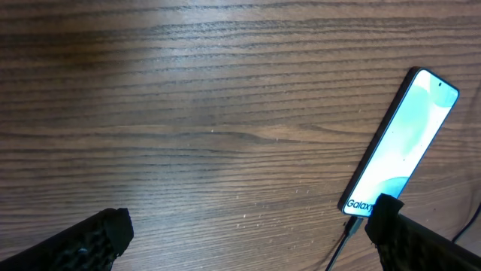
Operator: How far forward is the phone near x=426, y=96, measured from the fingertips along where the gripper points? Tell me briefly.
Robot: Approx. 15.2 centimetres.
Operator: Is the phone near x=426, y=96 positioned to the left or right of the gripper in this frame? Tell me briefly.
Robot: right
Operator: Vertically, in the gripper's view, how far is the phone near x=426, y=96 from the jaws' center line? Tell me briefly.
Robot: Looks like 0.5 centimetres up.
